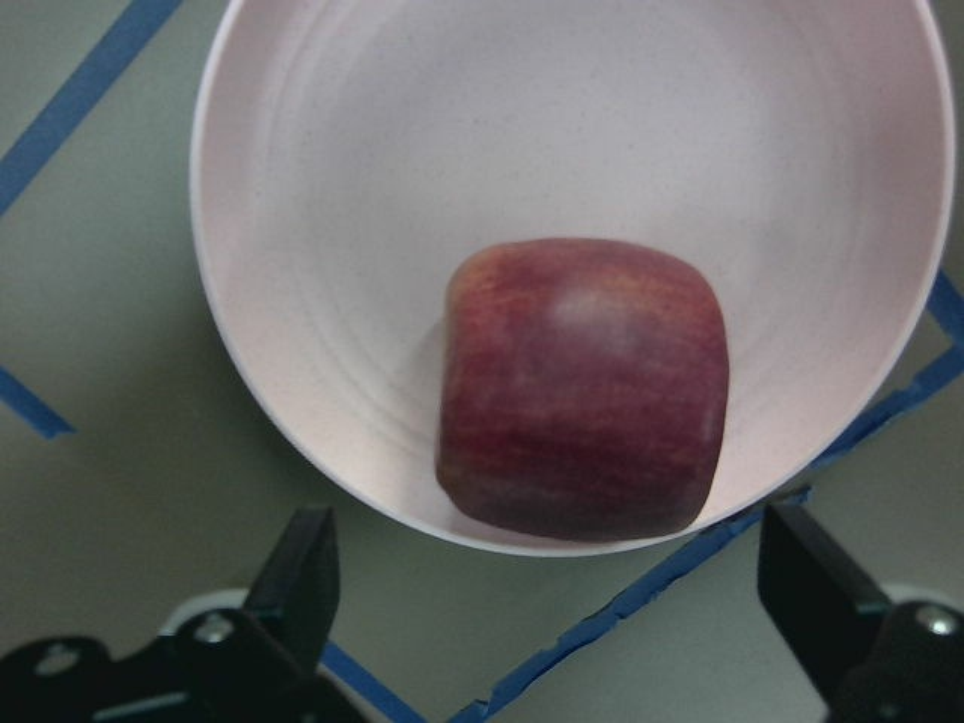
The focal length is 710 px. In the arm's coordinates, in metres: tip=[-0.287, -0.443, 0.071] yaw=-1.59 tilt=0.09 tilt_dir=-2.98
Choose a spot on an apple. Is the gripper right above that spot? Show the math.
Apple: pixel (588, 380)
Going straight down, the gripper lands at: (544, 528)
Gap right in the image ≈ 0.009 m
Gap up in the image ≈ 0.036 m
Image right, in the arm's axes = (cos(yaw), sin(yaw)) = (cos(-1.59), sin(-1.59)) = (-0.019, -1.000)
Image up, in the arm's axes = (-sin(yaw), cos(yaw)) = (1.000, -0.019)
Move = gap right × image right + gap up × image up = 0.009 × (-0.019, -1.000) + 0.036 × (1.000, -0.019) = (0.036, -0.010) m
Goal = tip + move = (-0.287, -0.443) + (0.036, -0.010) = (-0.251, -0.453) m
Length of the move = √(0.036² + (-0.010)²) = 0.037 m
Lined up (within 0.02 m)? 0.037 ≥ 0.02, so no
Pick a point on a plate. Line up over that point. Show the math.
Plate: pixel (764, 142)
Going straight down, the gripper lands at: (544, 528)
Gap right in the image ≈ 0.066 m
Gap up in the image ≈ 0.083 m
Image right, in the arm's axes = (cos(yaw), sin(yaw)) = (cos(-1.59), sin(-1.59)) = (-0.019, -1.000)
Image up, in the arm's axes = (-sin(yaw), cos(yaw)) = (1.000, -0.019)
Move = gap right × image right + gap up × image up = 0.066 × (-0.019, -1.000) + 0.083 × (1.000, -0.019) = (0.082, -0.068) m
Goal = tip + move = (-0.287, -0.443) + (0.082, -0.068) = (-0.205, -0.511) m
Length of the move = √(0.082² + (-0.068)²) = 0.107 m
Already lined up (within 0.02 m)? 0.107 ≥ 0.02, so no
